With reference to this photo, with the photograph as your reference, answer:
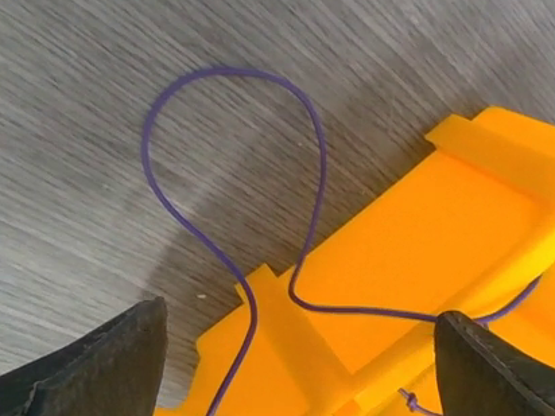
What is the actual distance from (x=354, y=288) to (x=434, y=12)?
0.328 ft

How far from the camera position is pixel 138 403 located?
123 mm

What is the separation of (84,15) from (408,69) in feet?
0.355

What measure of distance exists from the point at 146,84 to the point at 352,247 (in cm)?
8.6

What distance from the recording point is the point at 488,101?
8.91 inches

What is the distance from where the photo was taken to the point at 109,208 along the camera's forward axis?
186mm

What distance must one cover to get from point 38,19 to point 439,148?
13.5 cm

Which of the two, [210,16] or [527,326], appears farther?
[527,326]

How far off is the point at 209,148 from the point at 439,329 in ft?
0.313

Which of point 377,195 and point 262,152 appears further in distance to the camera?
point 377,195

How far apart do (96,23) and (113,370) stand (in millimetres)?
100

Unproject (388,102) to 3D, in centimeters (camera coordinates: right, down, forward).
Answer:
(4.0, -3.7, 21.0)

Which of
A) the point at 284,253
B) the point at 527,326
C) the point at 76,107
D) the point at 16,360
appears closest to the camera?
the point at 76,107

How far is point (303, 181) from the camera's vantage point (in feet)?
0.685

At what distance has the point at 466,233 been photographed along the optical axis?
17.4 cm

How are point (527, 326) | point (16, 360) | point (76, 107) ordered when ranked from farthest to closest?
point (527, 326) > point (16, 360) > point (76, 107)

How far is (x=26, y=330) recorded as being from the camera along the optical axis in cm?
19.0

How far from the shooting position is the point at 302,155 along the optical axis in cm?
20.4

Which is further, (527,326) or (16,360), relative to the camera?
(527,326)

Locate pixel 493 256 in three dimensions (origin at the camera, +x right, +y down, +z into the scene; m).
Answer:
(0.061, 0.014, 0.160)

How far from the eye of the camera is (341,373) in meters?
0.154

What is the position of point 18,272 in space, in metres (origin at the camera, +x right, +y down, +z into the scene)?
(-0.080, 0.020, 0.182)

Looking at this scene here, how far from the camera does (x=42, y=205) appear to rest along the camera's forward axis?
0.583 ft
